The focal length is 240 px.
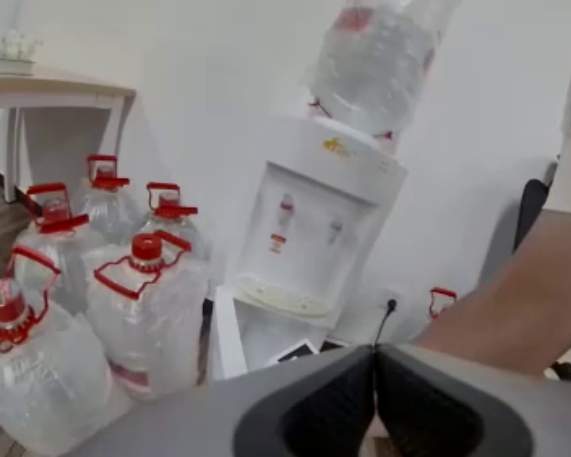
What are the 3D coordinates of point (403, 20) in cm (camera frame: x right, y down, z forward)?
(20.5, -43.5, 36.9)

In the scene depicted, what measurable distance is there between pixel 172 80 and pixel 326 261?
0.788 meters

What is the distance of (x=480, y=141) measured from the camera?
598 millimetres

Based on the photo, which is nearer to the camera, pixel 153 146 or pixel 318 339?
pixel 318 339

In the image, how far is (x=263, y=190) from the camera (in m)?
0.518

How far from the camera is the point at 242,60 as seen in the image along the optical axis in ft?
2.319

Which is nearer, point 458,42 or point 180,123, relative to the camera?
point 458,42

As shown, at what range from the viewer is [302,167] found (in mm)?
476

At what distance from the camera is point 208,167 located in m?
0.834

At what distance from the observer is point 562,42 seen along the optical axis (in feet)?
1.260

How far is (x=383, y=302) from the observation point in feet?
2.799

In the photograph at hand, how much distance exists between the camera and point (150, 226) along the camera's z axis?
2.249ft

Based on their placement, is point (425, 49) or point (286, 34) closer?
point (425, 49)

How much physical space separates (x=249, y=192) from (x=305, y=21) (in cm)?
56.9

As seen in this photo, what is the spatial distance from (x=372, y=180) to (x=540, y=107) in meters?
0.774

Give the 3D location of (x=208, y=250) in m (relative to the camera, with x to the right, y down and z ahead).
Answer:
(-0.284, 0.079, 0.926)

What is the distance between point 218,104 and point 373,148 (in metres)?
0.566

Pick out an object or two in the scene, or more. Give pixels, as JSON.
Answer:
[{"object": "white water dispenser", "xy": [325, 230]}]
